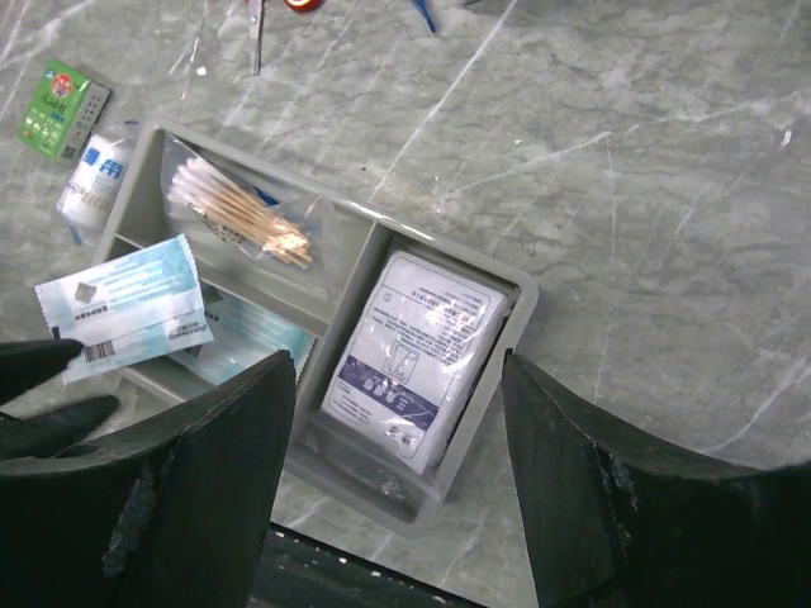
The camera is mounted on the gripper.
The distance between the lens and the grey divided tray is 23.4 cm.
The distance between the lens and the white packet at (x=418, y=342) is 24.7 cm.
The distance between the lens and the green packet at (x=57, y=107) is 31.2 cm.
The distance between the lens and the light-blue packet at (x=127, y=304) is 27.7 cm.
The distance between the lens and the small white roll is 28.9 cm.
